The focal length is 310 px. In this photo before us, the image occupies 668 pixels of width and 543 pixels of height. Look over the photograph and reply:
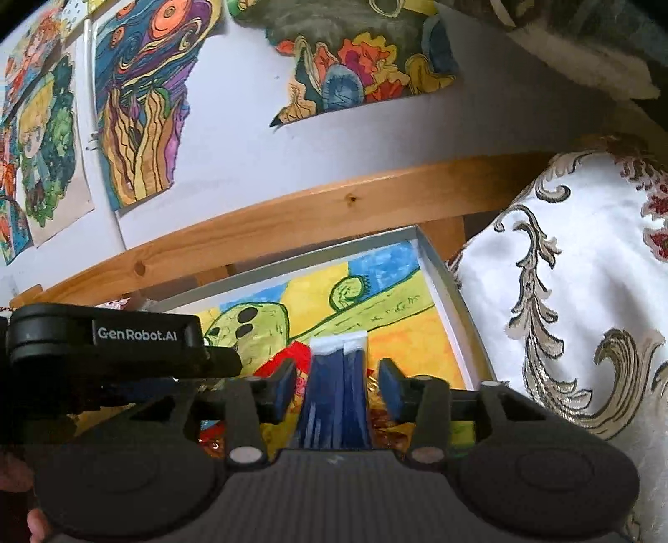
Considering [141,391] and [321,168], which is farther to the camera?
[321,168]

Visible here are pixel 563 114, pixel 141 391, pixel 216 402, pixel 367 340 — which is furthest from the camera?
pixel 563 114

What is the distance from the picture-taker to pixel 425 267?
26.9 centimetres

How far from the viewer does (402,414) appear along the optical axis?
94 mm

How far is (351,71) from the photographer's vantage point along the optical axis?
0.30 m

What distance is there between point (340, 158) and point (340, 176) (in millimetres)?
21

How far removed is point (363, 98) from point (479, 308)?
0.27m

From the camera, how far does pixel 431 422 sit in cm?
6.9

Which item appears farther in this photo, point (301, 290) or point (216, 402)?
point (301, 290)

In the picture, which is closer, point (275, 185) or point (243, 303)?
point (243, 303)

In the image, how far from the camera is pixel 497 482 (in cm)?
4.3

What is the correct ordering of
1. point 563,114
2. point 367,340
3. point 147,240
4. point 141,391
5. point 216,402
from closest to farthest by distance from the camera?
point 216,402, point 141,391, point 367,340, point 563,114, point 147,240

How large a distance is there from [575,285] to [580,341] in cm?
3.3

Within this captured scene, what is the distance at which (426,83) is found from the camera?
0.973ft

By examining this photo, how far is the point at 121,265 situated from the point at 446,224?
1.334 feet

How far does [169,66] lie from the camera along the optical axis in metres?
0.30

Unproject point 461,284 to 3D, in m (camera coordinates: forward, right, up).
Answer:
(0.218, 0.092, 0.005)

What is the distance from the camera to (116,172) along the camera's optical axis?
36.2 centimetres

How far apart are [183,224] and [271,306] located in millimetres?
203

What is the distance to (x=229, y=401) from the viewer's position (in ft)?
0.26

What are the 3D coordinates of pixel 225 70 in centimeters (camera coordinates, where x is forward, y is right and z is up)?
(30.6, -14.4, 28.3)

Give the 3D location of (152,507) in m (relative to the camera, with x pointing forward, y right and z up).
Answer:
(0.035, -0.031, -0.036)

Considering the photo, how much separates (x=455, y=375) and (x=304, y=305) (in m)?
0.16
